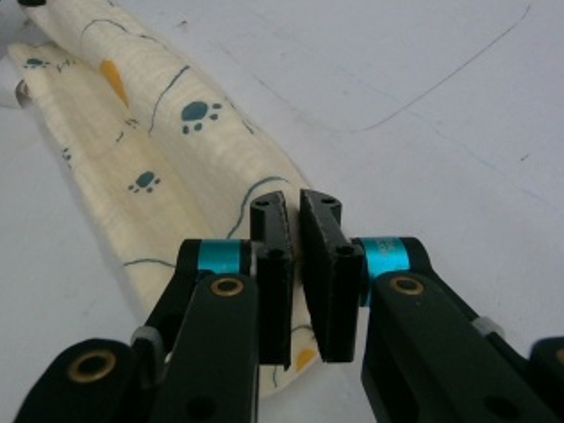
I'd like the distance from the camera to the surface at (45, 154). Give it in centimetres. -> Looking through the camera, the surface at (45, 154) is about 22.4 cm away.
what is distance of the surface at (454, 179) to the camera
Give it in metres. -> Measured from the camera, the surface at (454, 179) is 0.171 m away.
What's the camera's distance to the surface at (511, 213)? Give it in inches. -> Relative to the camera, the surface at (511, 213) sits at a depth of 6.3 in.
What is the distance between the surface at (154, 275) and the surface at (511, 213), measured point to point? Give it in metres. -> As the crow flies, the surface at (154, 275) to the surface at (511, 213) is 0.148 m.
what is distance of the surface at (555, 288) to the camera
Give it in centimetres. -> From the lens, the surface at (555, 288) is about 14.4 cm away.
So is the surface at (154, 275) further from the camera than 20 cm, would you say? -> No
